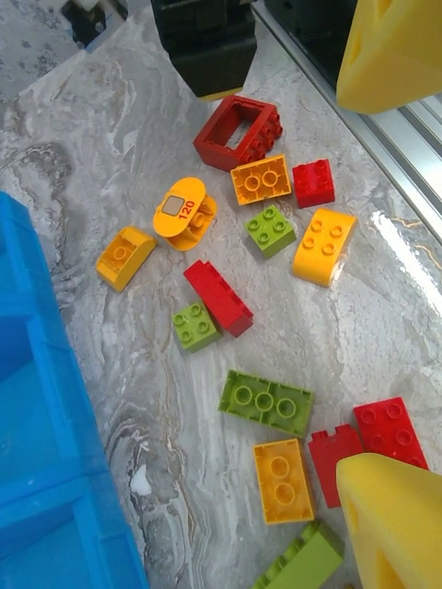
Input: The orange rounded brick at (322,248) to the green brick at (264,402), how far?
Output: 12.5 cm
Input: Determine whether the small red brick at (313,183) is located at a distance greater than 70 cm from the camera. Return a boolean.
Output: False
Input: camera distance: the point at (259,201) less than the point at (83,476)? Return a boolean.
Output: False
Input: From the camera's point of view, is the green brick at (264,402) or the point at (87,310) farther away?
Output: The point at (87,310)
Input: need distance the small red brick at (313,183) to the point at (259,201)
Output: 5.4 cm
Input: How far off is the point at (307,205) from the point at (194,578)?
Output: 30.1 cm
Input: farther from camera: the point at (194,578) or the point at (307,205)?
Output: The point at (307,205)
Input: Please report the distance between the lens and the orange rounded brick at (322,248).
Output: 28.0 cm
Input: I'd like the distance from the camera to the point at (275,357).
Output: 28.6 cm
